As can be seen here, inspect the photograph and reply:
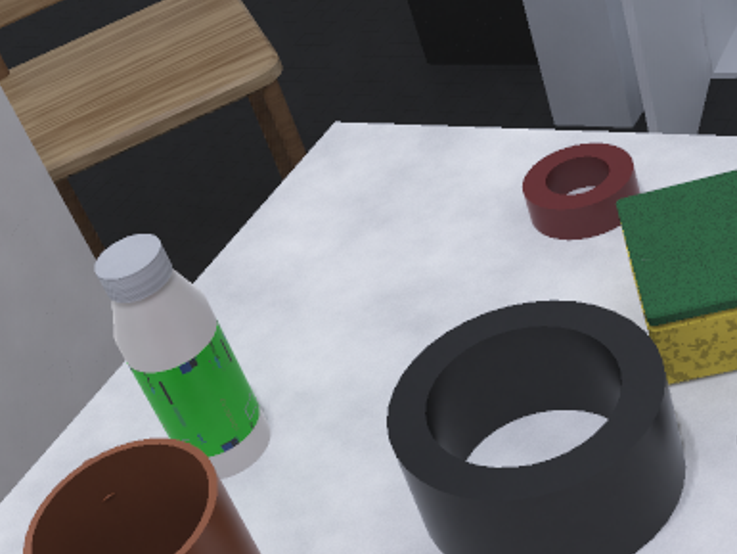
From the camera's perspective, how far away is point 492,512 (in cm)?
45.5

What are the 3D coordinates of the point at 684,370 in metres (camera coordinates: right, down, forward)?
(0.130, 0.039, 0.530)

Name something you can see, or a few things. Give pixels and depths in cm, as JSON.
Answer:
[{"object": "bottle", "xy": [180, 355], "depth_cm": 53.2}]

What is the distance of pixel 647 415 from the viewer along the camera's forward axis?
0.460 m

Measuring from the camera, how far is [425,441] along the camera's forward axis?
1.586 ft

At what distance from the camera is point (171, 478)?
0.452 meters

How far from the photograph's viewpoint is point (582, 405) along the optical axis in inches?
21.13

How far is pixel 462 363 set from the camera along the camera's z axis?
520 millimetres

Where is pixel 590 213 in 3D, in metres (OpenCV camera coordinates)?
(0.107, -0.030, 0.622)

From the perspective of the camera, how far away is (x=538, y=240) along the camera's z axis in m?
0.641

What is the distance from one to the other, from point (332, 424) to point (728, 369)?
0.175 metres

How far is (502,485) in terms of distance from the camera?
0.454m
